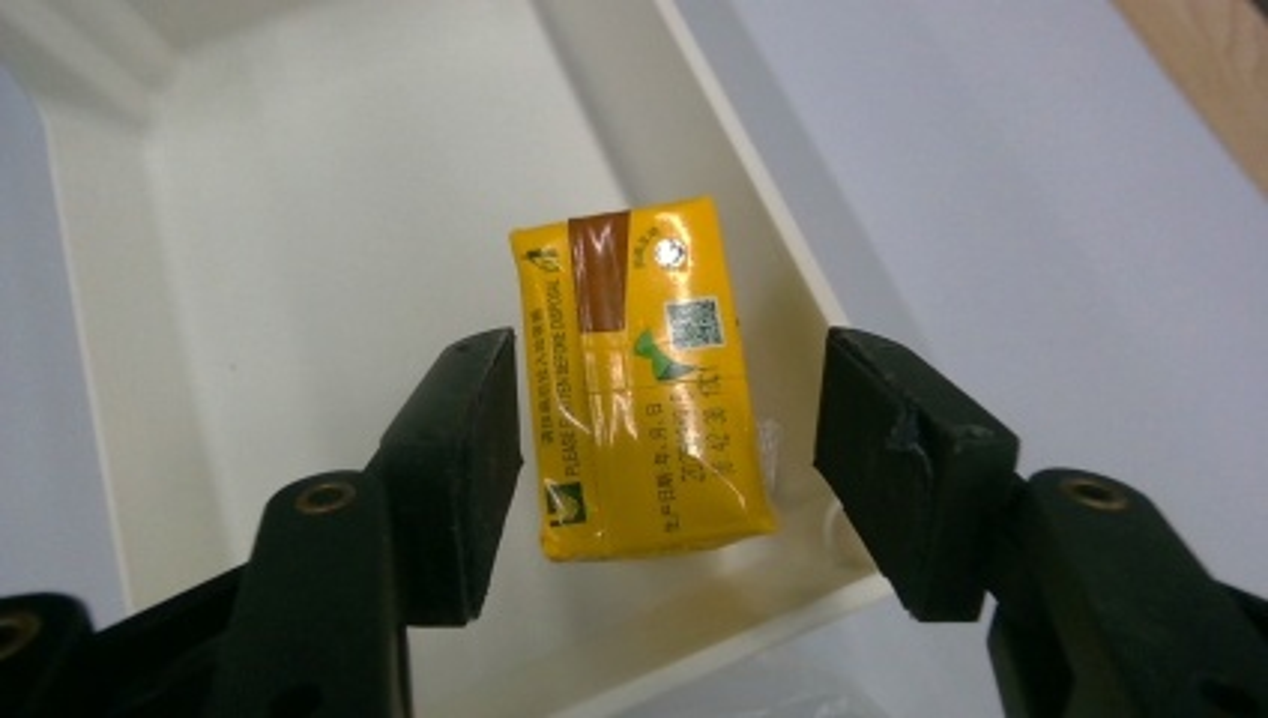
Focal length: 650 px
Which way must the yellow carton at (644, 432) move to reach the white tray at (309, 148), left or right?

left

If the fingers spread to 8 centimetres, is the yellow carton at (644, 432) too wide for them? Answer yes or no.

No

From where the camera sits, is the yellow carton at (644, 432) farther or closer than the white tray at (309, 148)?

closer

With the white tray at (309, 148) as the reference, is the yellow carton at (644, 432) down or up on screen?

down

